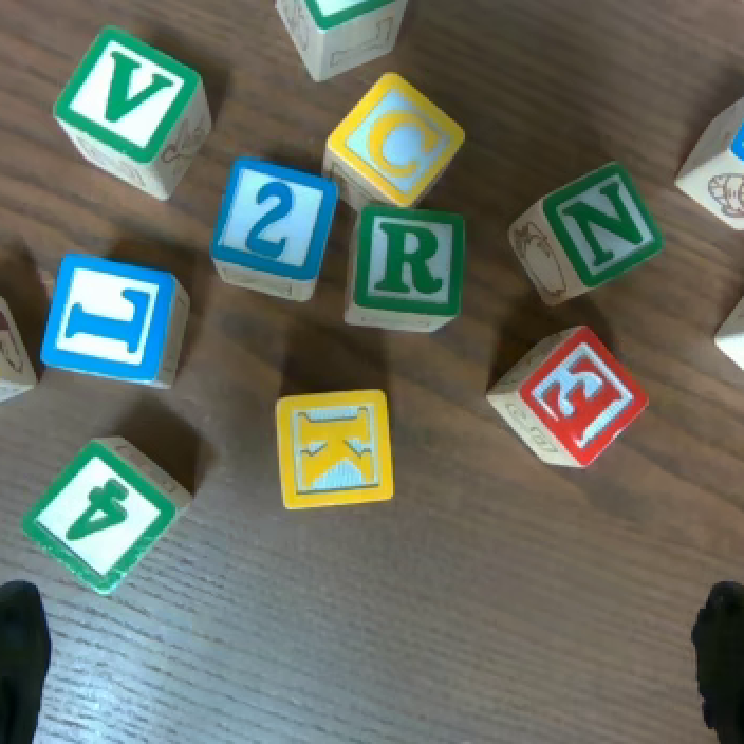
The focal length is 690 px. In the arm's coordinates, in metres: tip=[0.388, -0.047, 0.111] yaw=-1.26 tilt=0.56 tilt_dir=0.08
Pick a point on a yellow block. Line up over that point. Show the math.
Yellow block: at (335, 457)
Going straight down, the gripper lands at: (308, 524)
Offset right in the picture ≈ 0.005 m
Offset up in the picture ≈ 0.022 m
Picture right, in the arm's axes = (cos(yaw), sin(yaw)) = (cos(-1.26), sin(-1.26)) = (0.306, -0.952)
Picture up, in the arm's axes = (-sin(yaw), cos(yaw)) = (0.952, 0.306)
Move = offset right × picture right + offset up × picture up = 0.005 × (0.306, -0.952) + 0.022 × (0.952, 0.306) = (0.022, 0.002) m
New position = tip + move = (0.388, -0.047) + (0.022, 0.002) = (0.410, -0.045) m
Distance to move = √(0.022² + 0.002²) = 0.022 m
Lined up before the move (within 0.02 m)? 0.022 ≥ 0.02, so no
